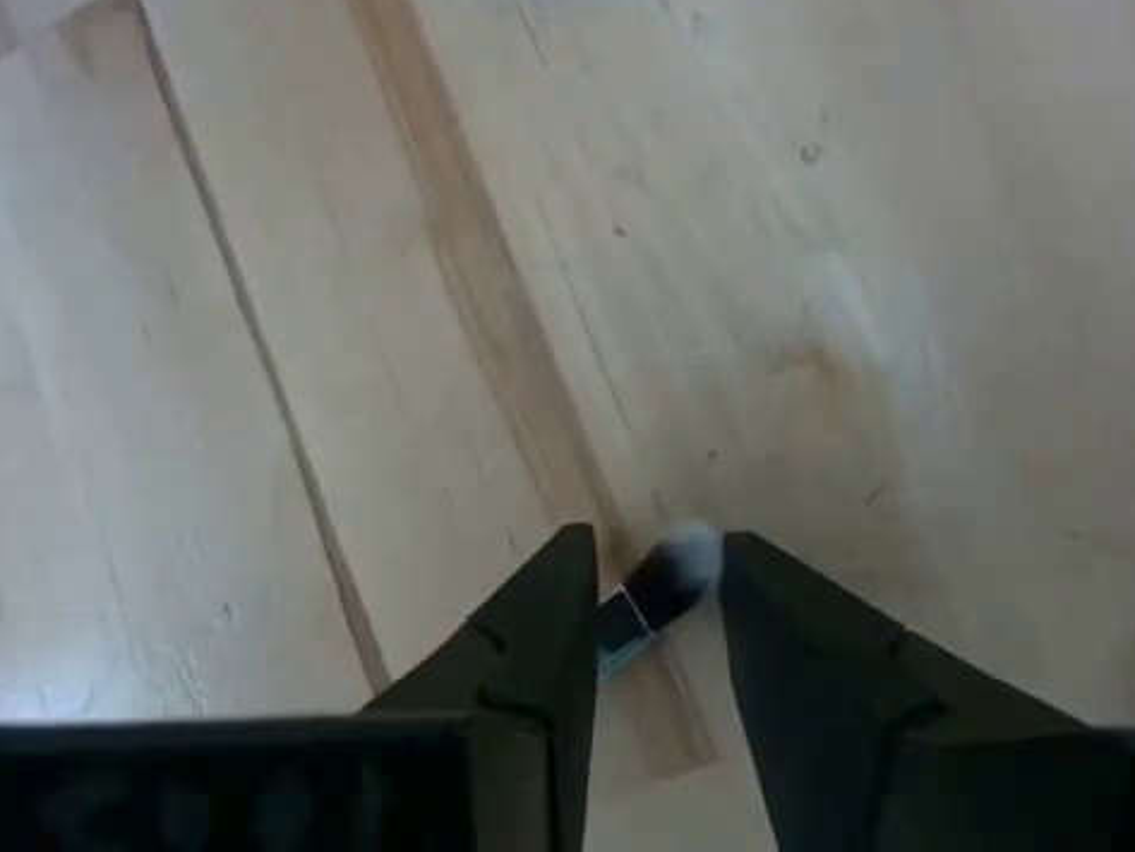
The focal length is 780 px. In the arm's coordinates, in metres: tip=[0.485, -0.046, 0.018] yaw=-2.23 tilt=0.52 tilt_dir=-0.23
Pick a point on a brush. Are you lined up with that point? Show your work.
Brush: pixel (675, 577)
Going straight down, the gripper lands at: (671, 562)
Gap right in the image ≈ 0.000 m
Gap up in the image ≈ -0.002 m
Image right, in the arm's axes = (cos(yaw), sin(yaw)) = (cos(-2.23), sin(-2.23)) = (-0.612, -0.790)
Image up, in the arm's axes = (-sin(yaw), cos(yaw)) = (0.790, -0.612)
Move = gap right · image right + gap up · image up = 0.000 · (-0.612, -0.790) + (-0.002) · (0.790, -0.612) = (-0.002, 0.001) m
Target = tip + move = (0.485, -0.046) + (-0.002, 0.001) = (0.483, -0.045) m
Distance to move = √((-0.002)² + 0.001²) = 0.002 m
Lined up (within 0.02 m)? 0.002 < 0.02, so yes
